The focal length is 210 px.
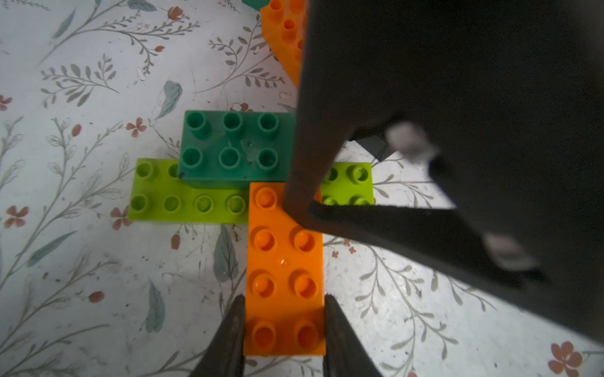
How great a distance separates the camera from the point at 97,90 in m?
0.138

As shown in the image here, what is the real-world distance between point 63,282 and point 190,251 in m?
0.069

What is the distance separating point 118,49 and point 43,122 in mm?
65

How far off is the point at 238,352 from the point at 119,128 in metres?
0.138

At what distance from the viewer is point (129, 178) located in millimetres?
126

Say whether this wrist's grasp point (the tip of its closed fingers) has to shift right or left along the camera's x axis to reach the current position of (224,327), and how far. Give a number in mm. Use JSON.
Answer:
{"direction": "left", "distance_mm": 22}

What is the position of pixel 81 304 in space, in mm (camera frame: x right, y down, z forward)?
(-110, 59, 113)

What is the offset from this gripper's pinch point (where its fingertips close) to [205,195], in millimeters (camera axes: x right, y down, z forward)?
(-38, -47, 3)

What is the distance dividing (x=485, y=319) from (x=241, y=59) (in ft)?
0.668

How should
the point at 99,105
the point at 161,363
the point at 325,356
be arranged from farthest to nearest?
the point at 99,105
the point at 161,363
the point at 325,356

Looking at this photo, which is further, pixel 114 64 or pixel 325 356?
pixel 114 64

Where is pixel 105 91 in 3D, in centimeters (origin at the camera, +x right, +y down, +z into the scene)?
(-11.9, -5.9, 13.8)

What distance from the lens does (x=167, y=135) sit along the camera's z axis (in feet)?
0.433

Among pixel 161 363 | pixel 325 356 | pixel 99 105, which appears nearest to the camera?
pixel 325 356

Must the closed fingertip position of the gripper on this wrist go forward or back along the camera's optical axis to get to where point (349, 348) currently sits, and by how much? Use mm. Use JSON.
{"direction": "back", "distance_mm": 32}

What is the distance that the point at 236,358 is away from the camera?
0.072 m

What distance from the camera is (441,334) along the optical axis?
0.365 feet

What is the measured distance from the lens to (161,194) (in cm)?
10.0

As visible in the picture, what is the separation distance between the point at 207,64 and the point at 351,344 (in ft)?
0.533

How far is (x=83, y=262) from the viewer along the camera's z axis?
11.7 centimetres

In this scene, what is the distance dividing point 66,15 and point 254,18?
5.28 inches

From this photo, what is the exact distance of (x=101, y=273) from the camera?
116mm

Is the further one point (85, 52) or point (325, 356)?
point (85, 52)

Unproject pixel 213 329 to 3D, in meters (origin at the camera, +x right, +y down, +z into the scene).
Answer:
(-0.038, 0.070, 0.111)

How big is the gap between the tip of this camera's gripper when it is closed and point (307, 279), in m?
0.025

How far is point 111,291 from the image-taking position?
11.4 cm

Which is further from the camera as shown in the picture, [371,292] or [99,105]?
[99,105]
